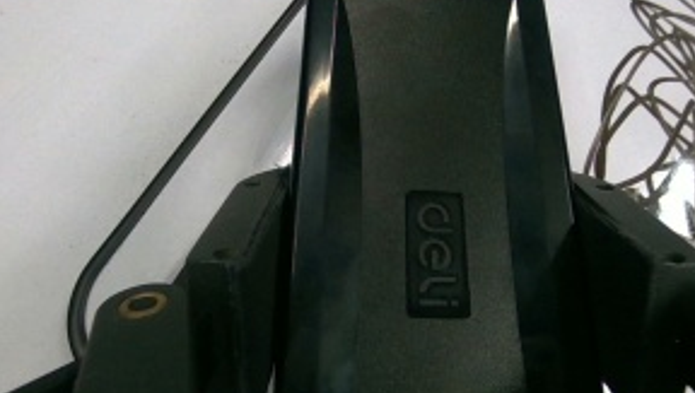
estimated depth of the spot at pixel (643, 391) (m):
0.07
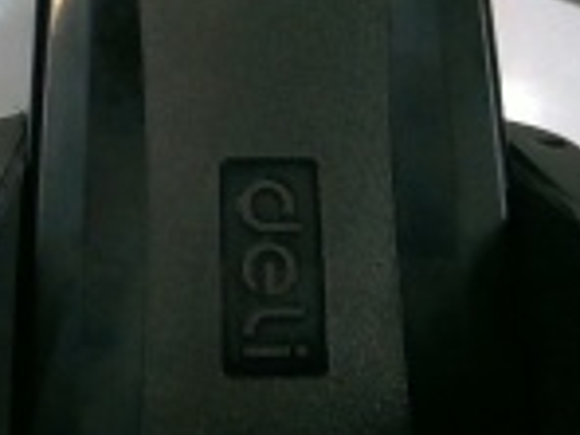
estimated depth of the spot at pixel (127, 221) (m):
0.08
